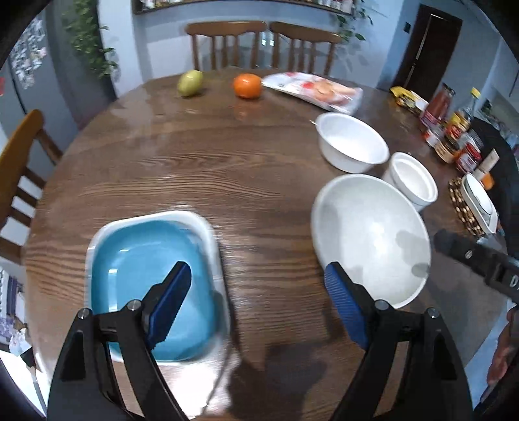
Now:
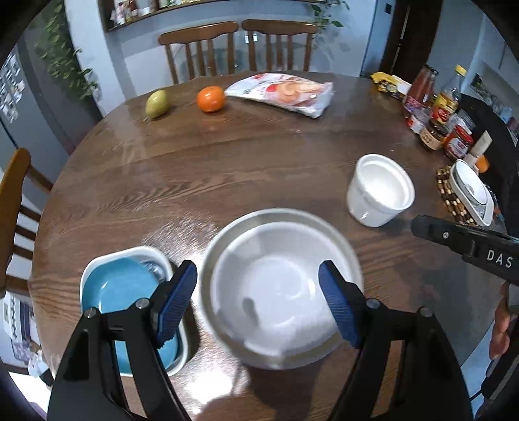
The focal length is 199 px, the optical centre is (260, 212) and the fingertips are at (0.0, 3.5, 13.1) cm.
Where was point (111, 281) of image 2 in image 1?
[131, 249]
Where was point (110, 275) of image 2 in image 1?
[130, 241]
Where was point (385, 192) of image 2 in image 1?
[414, 186]
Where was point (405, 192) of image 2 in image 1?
[429, 189]
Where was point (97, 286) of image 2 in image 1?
[111, 253]
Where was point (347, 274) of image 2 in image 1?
[384, 257]
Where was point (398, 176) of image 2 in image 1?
[422, 175]
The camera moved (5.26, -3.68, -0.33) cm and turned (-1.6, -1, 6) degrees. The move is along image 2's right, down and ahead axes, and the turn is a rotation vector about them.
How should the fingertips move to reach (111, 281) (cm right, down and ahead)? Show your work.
Same point in image 1: (131, 249)
Lens distortion: too large to triangulate
Depth: about 18.0 cm
Right of the camera: about -18.0 cm
Down from the camera: about 8.4 cm
From the fingertips = (right, down, depth) - fingertips = (-18.0, 8.4, 18.0) - (0.0, 3.5, 13.1) = (-18.0, 4.9, 4.9) cm
Between the fingers? no
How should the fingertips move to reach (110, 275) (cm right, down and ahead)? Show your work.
Same point in image 1: (130, 241)
Lens distortion: too large to triangulate
Depth: about 17.9 cm
Right of the camera: about -18.0 cm
Down from the camera: about 7.6 cm
From the fingertips = (right, down, depth) - fingertips = (-18.0, 7.6, 17.9) - (0.0, 3.5, 13.1) = (-18.0, 4.1, 4.8) cm
Between the fingers? no
